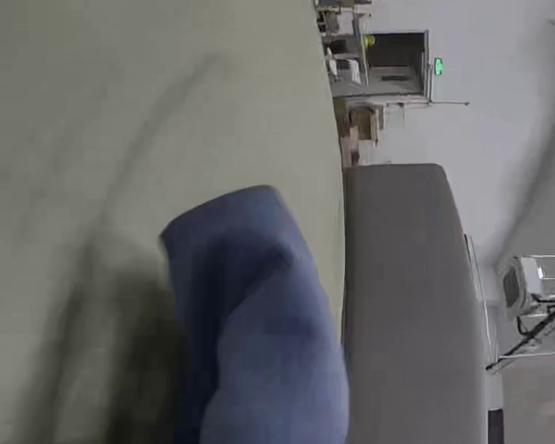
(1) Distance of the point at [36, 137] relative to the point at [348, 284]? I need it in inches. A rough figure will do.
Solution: It comes to 44 in.
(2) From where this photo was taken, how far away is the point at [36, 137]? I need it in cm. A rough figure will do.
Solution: It's roughly 10 cm from the lens.
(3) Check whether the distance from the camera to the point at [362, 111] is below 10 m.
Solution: Yes.
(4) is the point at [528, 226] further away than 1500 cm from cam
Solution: No.
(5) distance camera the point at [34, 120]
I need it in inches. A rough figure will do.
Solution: Roughly 4 in from the viewpoint.
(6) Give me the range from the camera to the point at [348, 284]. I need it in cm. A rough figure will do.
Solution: 113 cm.
